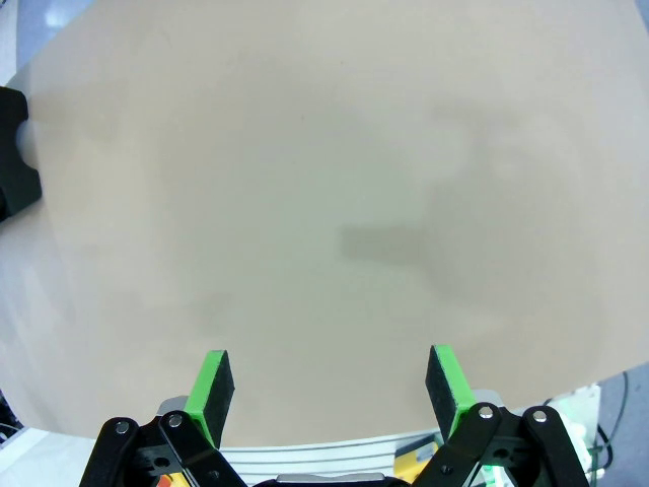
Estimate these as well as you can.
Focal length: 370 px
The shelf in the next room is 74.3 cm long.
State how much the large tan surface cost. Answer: The photo doesn't show its price, so I can't tell.
how far is it the smooth tan tabletop at (336, 182) to point (177, 161) Answer: 0.162 m.
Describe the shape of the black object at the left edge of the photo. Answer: It is a chunky block with a curved notch cut into its right side.
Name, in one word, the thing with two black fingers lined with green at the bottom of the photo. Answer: Gripper
So which is further, the smooth tan tabletop at (336, 182) or point (552, 427)? Answer: The smooth tan tabletop at (336, 182).
Pick the farther one: point (177, 161) or point (91, 376). Answer: Point (91, 376).
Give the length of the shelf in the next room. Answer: 74.3 cm
